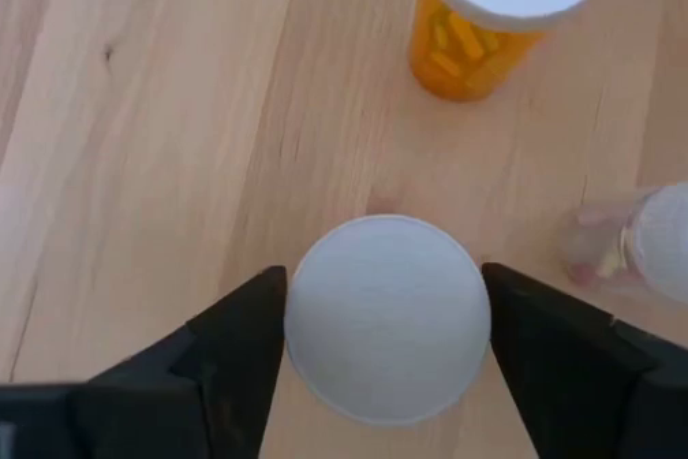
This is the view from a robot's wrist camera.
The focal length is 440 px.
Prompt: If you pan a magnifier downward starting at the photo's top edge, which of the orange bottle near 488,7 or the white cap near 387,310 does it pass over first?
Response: The orange bottle

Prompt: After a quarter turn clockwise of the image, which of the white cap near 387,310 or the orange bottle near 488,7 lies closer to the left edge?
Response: The white cap

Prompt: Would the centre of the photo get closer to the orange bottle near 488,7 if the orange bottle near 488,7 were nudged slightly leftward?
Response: Yes

